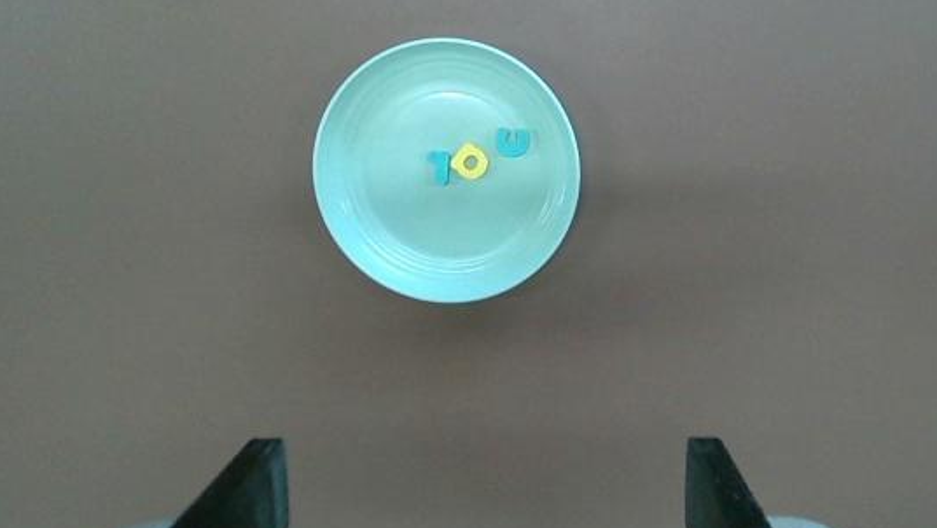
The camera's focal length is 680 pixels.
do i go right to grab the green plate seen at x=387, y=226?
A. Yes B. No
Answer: B. No
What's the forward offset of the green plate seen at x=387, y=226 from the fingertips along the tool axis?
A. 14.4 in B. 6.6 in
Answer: A. 14.4 in
